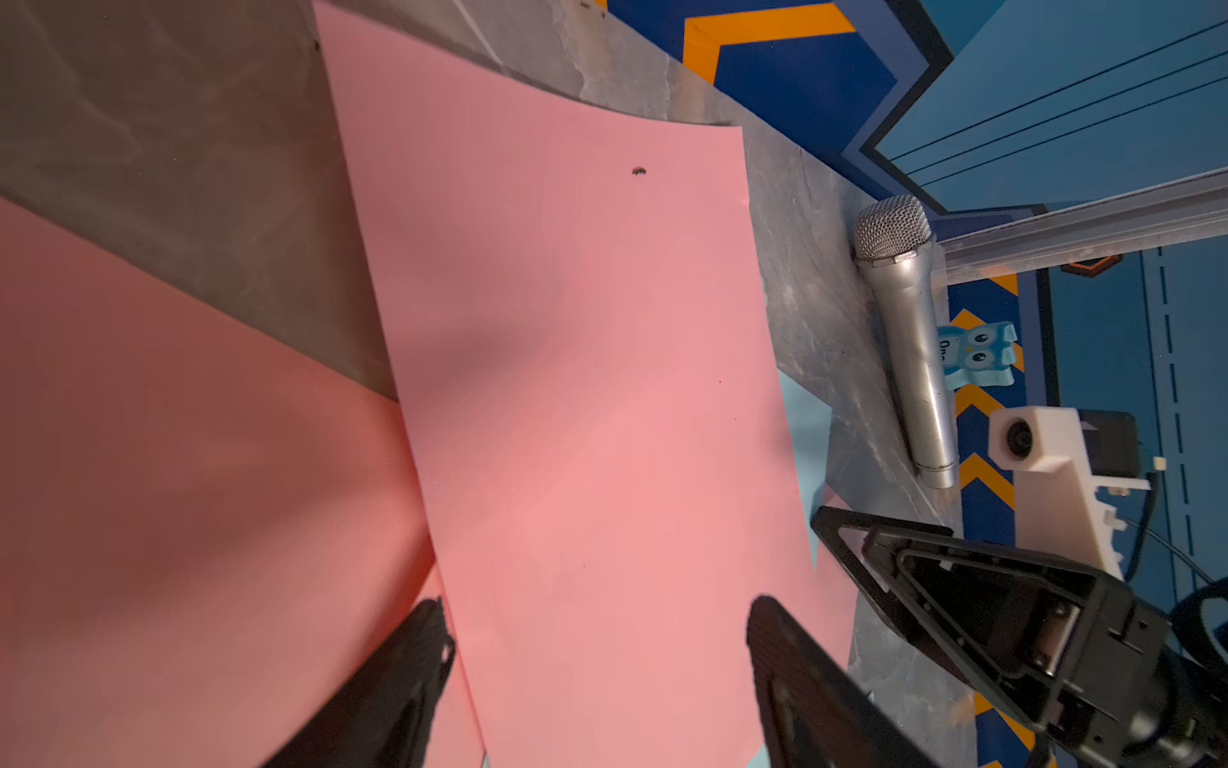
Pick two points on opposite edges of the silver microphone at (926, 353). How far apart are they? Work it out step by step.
True size ≈ 21.7 cm
Edges: (883, 201), (957, 463)
Size in the image = √((957 − 883)² + (463 − 201)²) = 272 px
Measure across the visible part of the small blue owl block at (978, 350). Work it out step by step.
True size ≈ 4.9 cm
Edges: (977, 327), (981, 386)
Size in the image = √((981 − 977)² + (386 − 327)²) = 59 px
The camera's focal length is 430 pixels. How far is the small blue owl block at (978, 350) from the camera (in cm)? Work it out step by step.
Distance from the camera = focal length × true size / size in the image = 430 × 4.9 / 59 = 35.7 cm
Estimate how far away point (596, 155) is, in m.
0.18
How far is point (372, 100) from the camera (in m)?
0.13
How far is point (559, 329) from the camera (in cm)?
16.3
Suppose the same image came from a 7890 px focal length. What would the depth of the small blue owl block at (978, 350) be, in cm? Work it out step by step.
Distance from the camera = focal length × true size / size in the image = 7890 × 4.9 / 59 = 655.3 cm
